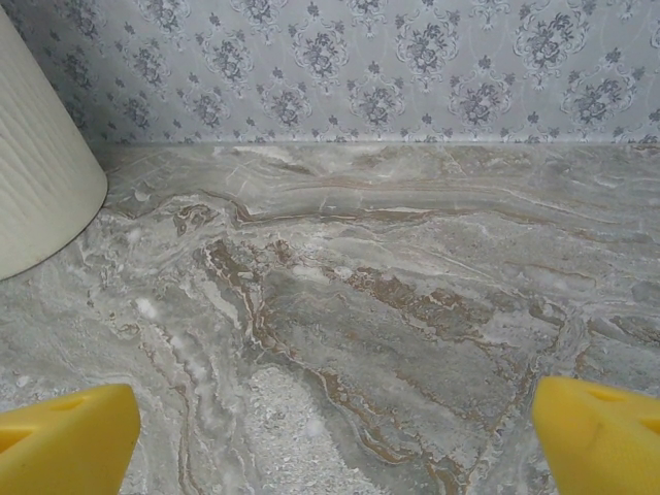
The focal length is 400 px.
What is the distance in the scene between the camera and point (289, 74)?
0.475 meters

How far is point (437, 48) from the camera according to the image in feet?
1.359

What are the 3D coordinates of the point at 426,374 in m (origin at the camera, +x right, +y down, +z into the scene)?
(0.069, 0.092, 0.290)

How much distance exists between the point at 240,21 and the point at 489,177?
12.52 inches

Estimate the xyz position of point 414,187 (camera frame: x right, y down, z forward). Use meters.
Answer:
(0.087, -0.064, 0.423)

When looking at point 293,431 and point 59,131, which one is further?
point 59,131

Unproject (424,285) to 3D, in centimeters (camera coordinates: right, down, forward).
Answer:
(7.9, 3.1, 34.0)

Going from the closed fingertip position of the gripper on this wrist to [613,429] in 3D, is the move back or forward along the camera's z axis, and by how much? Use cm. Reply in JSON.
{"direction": "back", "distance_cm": 2.5}

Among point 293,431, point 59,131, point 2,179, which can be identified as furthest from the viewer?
point 59,131

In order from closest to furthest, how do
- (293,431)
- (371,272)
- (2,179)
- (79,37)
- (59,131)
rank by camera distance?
(293,431) < (371,272) < (2,179) < (59,131) < (79,37)

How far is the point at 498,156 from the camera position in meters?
0.434

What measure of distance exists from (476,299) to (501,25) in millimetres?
267

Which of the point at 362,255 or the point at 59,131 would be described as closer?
the point at 362,255

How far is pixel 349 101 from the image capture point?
19.04 inches

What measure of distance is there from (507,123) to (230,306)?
363 mm

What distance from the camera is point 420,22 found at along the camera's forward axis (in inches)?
15.71

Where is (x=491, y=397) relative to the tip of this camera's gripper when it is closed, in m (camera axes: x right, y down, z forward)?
(0.108, 0.066, 0.178)

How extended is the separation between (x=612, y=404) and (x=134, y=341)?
361 millimetres

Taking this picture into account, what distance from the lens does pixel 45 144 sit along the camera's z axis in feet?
1.387

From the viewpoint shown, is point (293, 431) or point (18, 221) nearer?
point (293, 431)

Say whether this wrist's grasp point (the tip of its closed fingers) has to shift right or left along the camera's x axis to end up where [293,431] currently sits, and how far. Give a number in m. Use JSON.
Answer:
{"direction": "left", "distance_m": 0.027}

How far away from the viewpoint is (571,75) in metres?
0.403

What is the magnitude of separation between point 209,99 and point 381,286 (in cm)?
35.5

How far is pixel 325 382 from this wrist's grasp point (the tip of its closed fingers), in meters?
0.216

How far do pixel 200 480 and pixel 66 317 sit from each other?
0.222 m

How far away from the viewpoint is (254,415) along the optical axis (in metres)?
0.291

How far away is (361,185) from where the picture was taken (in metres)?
0.439
